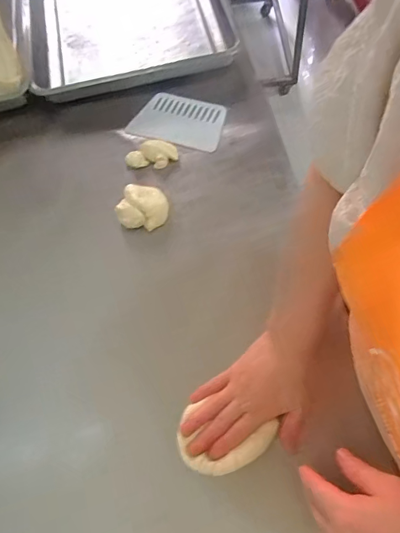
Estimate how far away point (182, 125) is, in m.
0.703
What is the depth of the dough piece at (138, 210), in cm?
61.2
